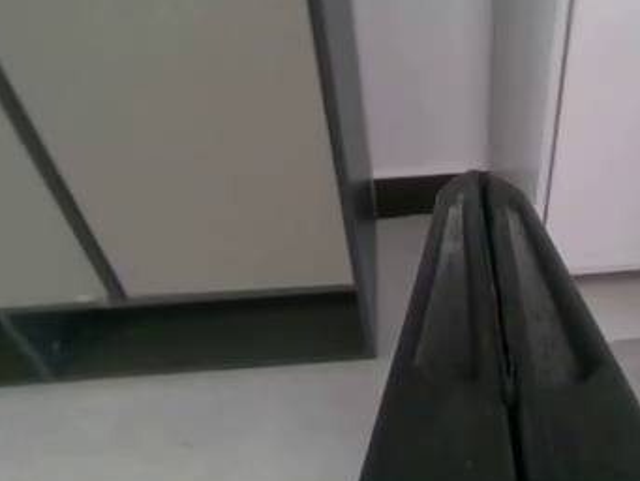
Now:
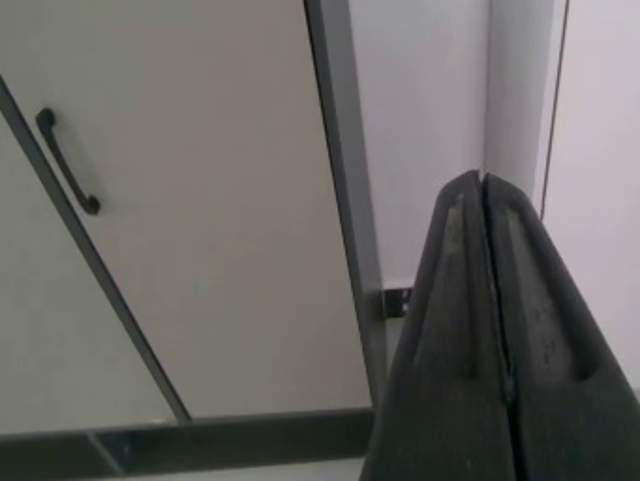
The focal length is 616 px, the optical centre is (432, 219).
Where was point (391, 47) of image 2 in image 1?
out of view
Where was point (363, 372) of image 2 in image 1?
[343, 232]
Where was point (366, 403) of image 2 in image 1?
[349, 279]
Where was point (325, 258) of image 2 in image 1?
[286, 37]
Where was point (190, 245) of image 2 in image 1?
[99, 5]
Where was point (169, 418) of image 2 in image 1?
[100, 294]
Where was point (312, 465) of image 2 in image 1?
[285, 371]
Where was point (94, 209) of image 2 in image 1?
out of view
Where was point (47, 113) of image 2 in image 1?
out of view
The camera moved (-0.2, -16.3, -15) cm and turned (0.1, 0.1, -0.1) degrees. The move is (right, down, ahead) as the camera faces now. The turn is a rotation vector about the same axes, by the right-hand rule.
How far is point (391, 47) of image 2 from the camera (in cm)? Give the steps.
Match in image 1: out of view, so can't triangulate
Estimated depth ≈ 72.5 cm
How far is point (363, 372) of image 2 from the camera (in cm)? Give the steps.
Match in image 1: (343, 232)
Lens distortion: small
Without the rotation = (343, 232) rotated by (-0.1, -0.1, 0.1) degrees = (342, 233)
Disparity in y = 233 - 372 = -139 px
Pixels from centre = 233 - 219 = 14 px
Depth = (focal length · move down - pixels from centre · move ahead) / disparity = (616 · (-16.3) - 14 · (-15)) / (-139) = (-10040.8 - (-210)) / (-139) = -9830.8 / (-139) = 70.7 cm
